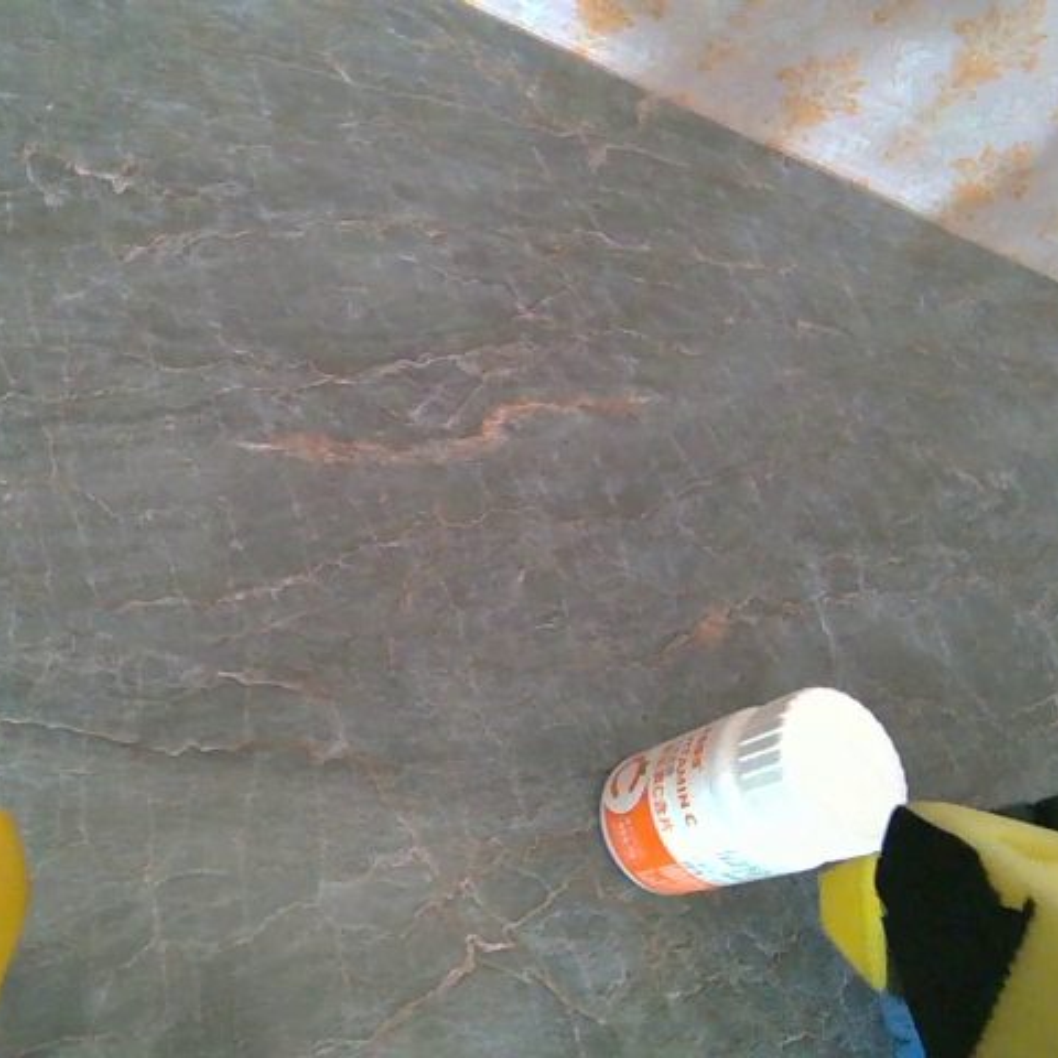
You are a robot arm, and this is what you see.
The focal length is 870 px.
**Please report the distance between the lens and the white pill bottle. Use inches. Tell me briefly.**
Roughly 8.2 in.

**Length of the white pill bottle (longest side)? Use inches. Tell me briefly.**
3.4 in.

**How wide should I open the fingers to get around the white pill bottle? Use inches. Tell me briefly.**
Around 1.6 in across.

